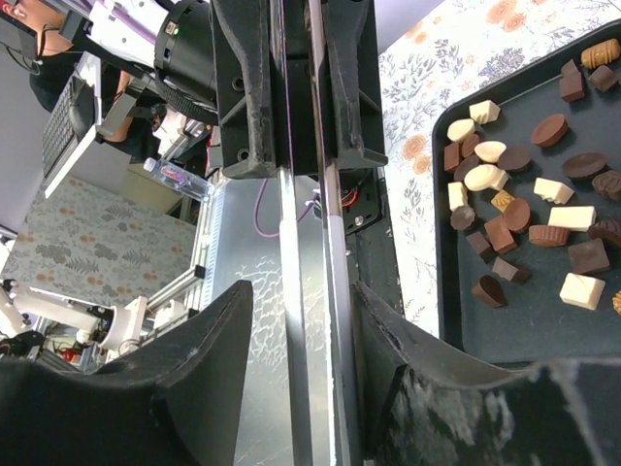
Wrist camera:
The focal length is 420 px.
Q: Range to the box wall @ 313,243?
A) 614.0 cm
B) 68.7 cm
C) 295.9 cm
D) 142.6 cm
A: B
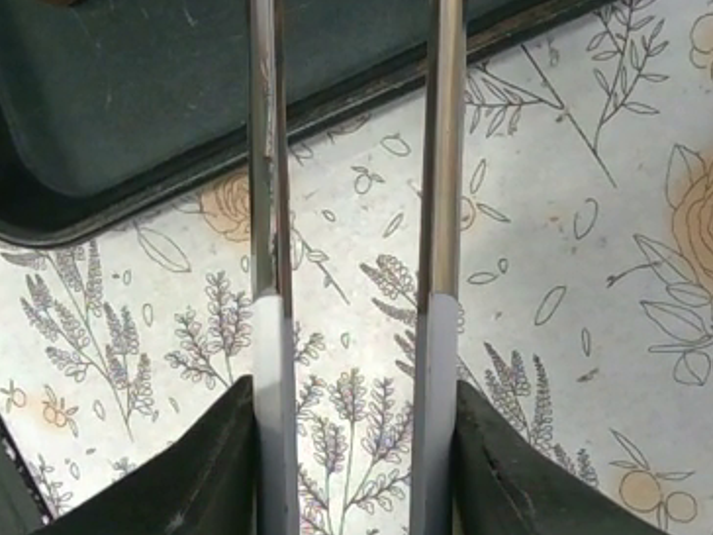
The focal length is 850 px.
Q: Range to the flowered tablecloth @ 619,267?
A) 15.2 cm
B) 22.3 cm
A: B
